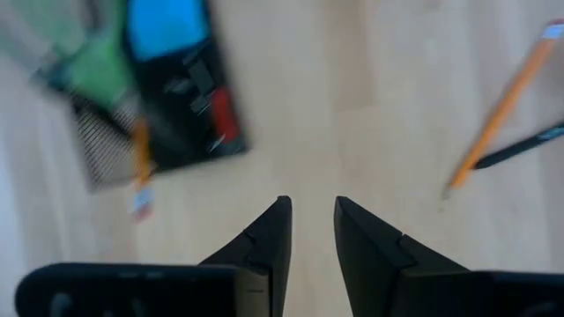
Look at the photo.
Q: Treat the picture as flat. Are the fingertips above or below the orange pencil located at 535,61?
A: below
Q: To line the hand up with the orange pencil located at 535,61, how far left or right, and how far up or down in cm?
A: 23.1 to the right; 5.3 up
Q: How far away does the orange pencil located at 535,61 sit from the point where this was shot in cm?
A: 27.3
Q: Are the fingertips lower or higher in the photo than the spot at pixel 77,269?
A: higher
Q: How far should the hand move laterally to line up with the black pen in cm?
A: 24.8 to the right
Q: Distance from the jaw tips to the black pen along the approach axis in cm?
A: 17.2
